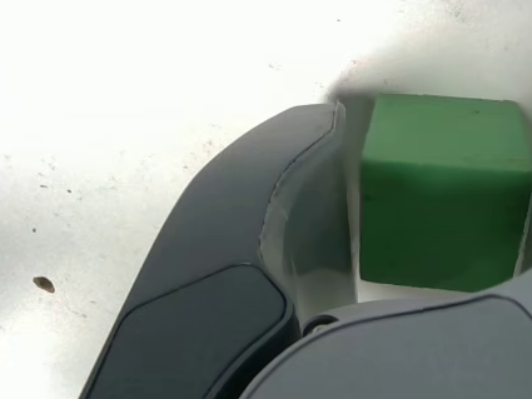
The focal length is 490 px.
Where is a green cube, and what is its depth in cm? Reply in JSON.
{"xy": [442, 190], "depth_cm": 11.5}
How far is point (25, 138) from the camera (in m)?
0.181
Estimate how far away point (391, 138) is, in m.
0.124
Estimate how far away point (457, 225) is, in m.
0.117
